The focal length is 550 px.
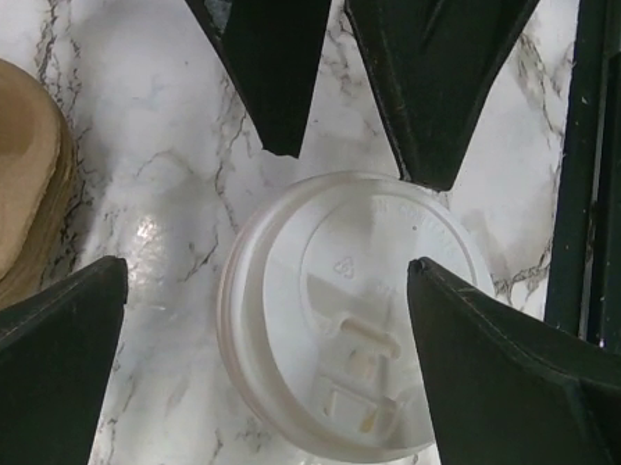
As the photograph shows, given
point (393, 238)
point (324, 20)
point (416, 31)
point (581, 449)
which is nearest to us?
point (581, 449)

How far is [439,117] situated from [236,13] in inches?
3.54

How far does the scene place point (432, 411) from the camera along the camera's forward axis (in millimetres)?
131

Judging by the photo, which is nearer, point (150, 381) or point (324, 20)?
point (324, 20)

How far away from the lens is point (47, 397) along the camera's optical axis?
102 millimetres

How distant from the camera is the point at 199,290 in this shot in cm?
27.1

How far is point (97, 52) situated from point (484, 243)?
242mm

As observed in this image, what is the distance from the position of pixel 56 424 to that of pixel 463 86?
115 mm

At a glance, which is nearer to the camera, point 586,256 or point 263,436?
point 263,436

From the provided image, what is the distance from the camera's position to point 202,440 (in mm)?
255

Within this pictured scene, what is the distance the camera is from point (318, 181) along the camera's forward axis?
17.2 centimetres

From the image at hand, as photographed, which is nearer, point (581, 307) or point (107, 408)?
point (107, 408)

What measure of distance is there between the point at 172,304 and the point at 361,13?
0.190 metres

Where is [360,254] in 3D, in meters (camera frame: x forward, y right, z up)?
(0.166, 0.015, -0.007)

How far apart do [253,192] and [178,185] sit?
1.56 inches

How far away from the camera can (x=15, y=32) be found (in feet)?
0.915

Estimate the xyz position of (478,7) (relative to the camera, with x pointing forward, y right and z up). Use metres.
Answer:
(0.125, 0.039, 0.052)

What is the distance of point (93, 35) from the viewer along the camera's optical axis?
0.289 m

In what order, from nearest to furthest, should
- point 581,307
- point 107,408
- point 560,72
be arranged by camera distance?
point 107,408
point 581,307
point 560,72

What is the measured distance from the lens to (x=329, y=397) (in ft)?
0.490

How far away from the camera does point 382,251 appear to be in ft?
0.552

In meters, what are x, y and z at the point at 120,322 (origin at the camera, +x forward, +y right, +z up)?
(0.142, -0.050, -0.024)

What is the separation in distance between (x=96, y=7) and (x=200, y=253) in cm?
15.2
